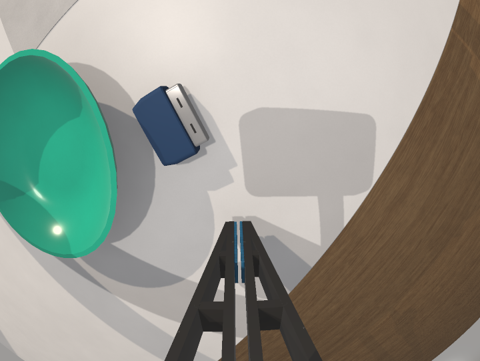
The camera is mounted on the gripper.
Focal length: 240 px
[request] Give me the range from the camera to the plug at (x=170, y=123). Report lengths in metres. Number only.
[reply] 0.100
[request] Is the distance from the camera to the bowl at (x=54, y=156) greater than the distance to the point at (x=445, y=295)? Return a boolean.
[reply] false
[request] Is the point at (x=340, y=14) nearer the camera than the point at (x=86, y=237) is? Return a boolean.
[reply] true
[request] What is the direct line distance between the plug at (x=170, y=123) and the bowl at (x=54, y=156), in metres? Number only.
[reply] 0.084
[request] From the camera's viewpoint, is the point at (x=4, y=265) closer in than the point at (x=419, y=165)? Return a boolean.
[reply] true
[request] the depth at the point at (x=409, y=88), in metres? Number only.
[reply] 0.103
